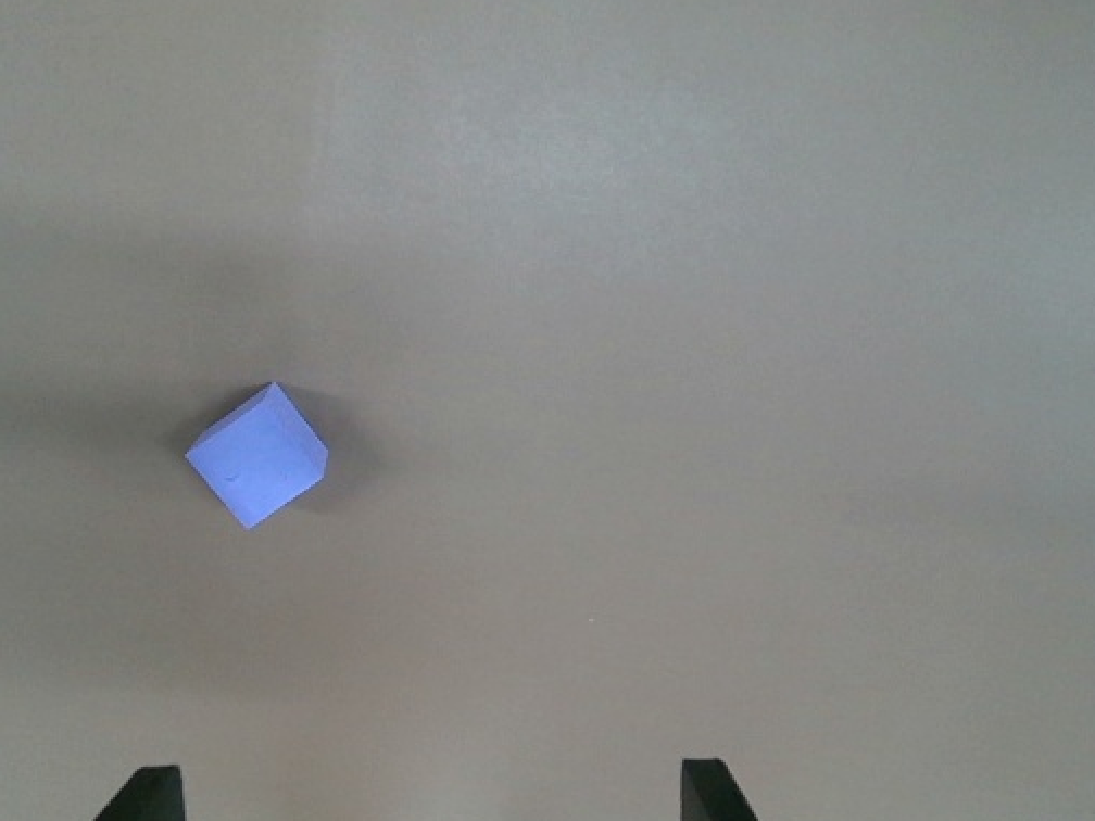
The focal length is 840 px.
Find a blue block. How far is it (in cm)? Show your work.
Pixel: (259, 457)
Endpoints: (229, 416), (290, 498)
Size in pixels = √((290 - 229)² + (498 - 416)²) = 102 px
Real size ≈ 6.2 cm
Depth = focal length × real size / size in pixels = 840 × 6.2 / 102 = 51.1 cm
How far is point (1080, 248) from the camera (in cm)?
59.1
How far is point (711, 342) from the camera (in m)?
0.585
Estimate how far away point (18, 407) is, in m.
0.548
